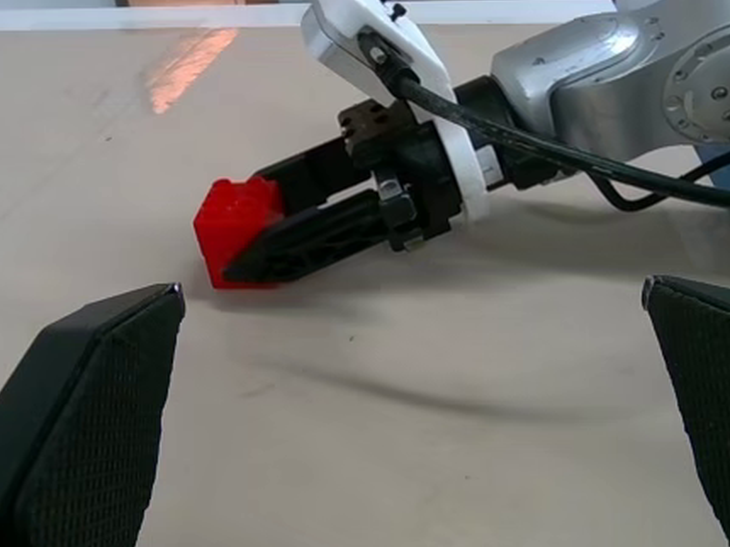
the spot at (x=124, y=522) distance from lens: 3.0 in.
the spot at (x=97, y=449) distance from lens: 2.7 in.
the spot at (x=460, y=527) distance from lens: 8.1 in.
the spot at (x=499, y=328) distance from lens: 10.9 in.
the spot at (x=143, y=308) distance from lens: 3.5 in.
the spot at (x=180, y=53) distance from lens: 22.9 in.
